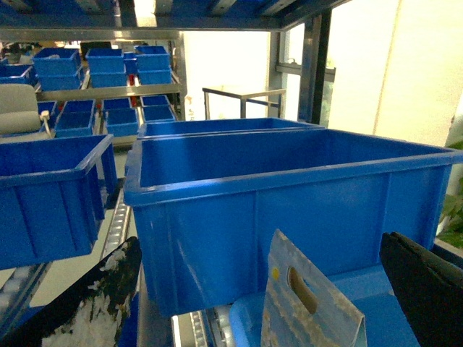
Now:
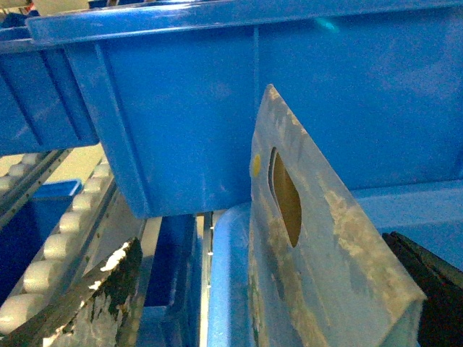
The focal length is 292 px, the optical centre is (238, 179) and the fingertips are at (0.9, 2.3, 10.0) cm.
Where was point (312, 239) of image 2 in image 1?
[324, 308]
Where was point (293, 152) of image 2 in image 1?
[306, 271]
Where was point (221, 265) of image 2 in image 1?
[244, 343]
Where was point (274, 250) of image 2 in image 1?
[299, 319]
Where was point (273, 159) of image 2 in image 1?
[288, 271]
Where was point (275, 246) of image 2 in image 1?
[299, 316]
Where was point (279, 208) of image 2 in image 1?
[297, 297]
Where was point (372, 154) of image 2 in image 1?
[324, 254]
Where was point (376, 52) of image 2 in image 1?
[322, 195]
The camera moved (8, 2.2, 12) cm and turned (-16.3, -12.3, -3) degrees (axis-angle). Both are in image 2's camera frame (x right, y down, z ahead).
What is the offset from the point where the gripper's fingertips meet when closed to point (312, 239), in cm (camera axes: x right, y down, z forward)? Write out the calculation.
Same point in image 1: (324, 308)
Lens distortion: small
With the camera's turn undone = (324, 308) rotated by (16.3, 12.3, 3) degrees = (382, 230)
Parallax in x = 382 - 312 = 70 px
Pixels from centre = 382 - 238 = 144 px
Depth = (focal length × move right - pixels from centre × move ahead) / parallax = (292 × 8 - 144 × 12) / 70 = (2336 - 1728) / 70 = 608 / 70 = 8.7 cm
Right of the camera = (x - centre x) × depth / focal length = (312 - 238) × 8.7 / 292 = 2.2 cm
Down from the camera = (y - centre y) × depth / focal length = (239 - 179) × 8.7 / 292 = 1.8 cm
Offset = (right, down, depth) - fingertips = (2.2, 1.8, 8.7) - (0.9, 2.3, 10.0) = (1.3, -0.5, -1.3) cm
Would closing now pinch that exact spot? maybe
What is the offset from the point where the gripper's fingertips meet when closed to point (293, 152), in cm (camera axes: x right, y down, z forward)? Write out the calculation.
Same point in image 1: (306, 271)
Lens distortion: small
With the camera's turn undone = (306, 271) rotated by (16.3, 12.3, 3) degrees = (369, 193)
Parallax in x = 369 - 293 = 76 px
Pixels from centre = 369 - 238 = 131 px
Depth = (focal length × move right - pixels from centre × move ahead) / parallax = (292 × 8 - 131 × 12) / 76 = (2336 - 1572) / 76 = 764 / 76 = 10.1 cm
Right of the camera = (x - centre x) × depth / focal length = (293 - 238) × 10.1 / 292 = 1.9 cm
Down from the camera = (y - centre y) × depth / focal length = (152 - 179) × 10.1 / 292 = -0.9 cm
Offset = (right, down, depth) - fingertips = (1.9, -0.9, 10.1) - (0.9, 2.3, 10.0) = (1.0, -3.2, 0.1) cm
Would closing now pinch that exact spot? no
